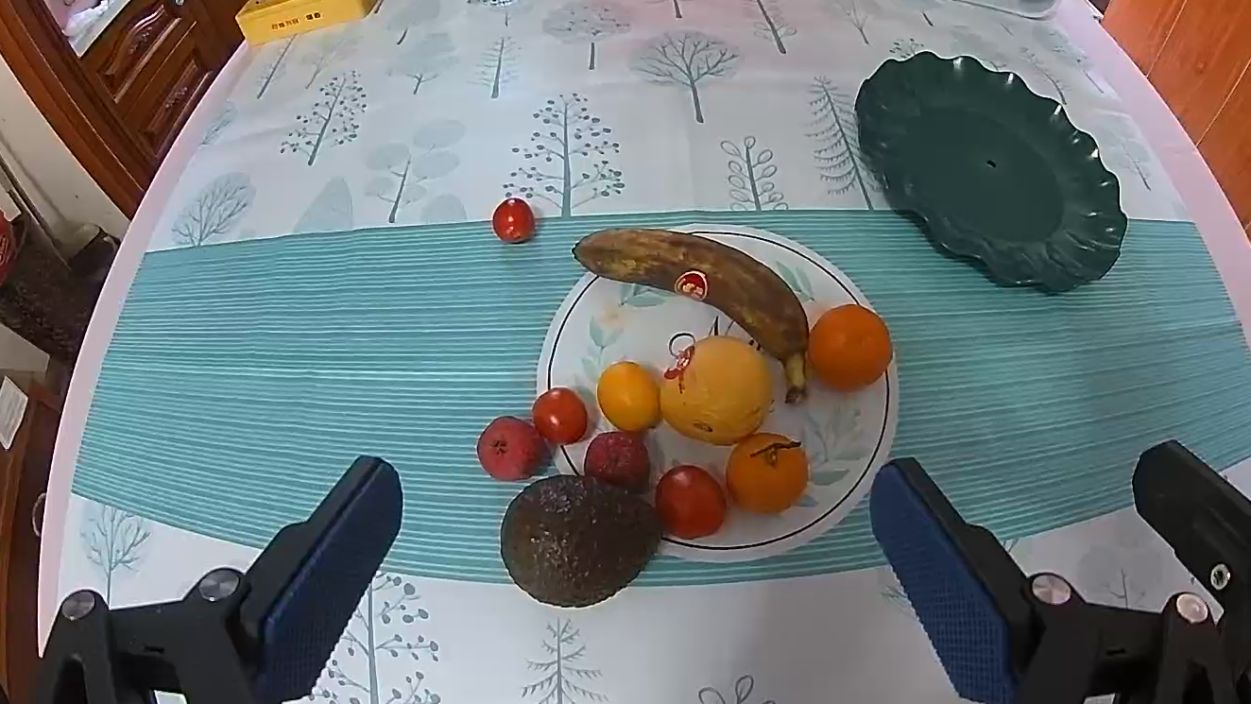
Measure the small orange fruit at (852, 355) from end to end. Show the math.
Actual size: about 4.5 cm
Opposite edges: (834, 308), (865, 386)
Size in pixels = sqrt((865 - 834)^2 + (386 - 308)^2) = 84 px
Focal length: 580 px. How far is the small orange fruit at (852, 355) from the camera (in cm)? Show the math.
Distance = focal length * actual size / size in pixels = 580 * 4.5 / 84 = 31.1 cm
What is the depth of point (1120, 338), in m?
0.307
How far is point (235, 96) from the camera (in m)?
0.507
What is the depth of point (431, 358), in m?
0.332
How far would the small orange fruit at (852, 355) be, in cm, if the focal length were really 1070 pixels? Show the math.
Distance = focal length * actual size / size in pixels = 1070 * 4.5 / 84 = 57.3 cm
